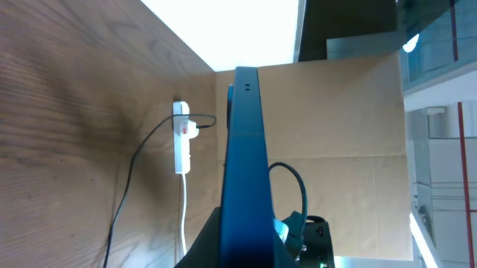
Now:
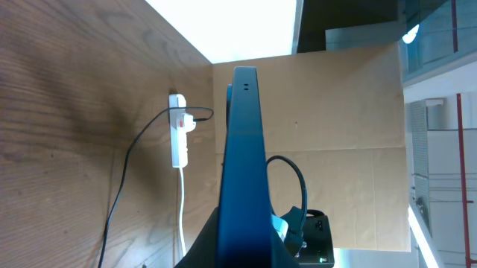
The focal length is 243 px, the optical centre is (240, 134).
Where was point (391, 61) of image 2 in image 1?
[391, 70]
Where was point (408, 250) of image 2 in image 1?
[411, 259]
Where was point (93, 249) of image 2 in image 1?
[98, 253]
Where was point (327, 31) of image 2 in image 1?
[328, 41]
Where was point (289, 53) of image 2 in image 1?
[291, 61]
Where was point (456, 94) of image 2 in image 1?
[457, 102]
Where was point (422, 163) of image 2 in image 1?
[425, 171]
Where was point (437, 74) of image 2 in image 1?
[438, 83]
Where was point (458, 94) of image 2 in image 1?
[459, 102]
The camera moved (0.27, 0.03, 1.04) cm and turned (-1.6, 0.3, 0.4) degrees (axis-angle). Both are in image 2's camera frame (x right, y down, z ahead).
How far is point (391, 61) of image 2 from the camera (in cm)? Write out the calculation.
Same point in image 1: (391, 70)
Lens distortion: small
With the camera's turn undone = (391, 70) rotated by (1.6, -0.3, -0.4) degrees = (390, 62)
Shift in x = 390 − 391 = -1 px, too small to triangulate
Depth ≈ 92.8 cm
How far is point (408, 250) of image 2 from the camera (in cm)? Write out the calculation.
Same point in image 1: (411, 259)
Lens distortion: small
With the camera's turn undone = (411, 259) rotated by (1.6, -0.3, -0.4) degrees = (408, 249)
Shift in y = 249 − 250 = -1 px, too small to triangulate
Depth ≈ 89.6 cm
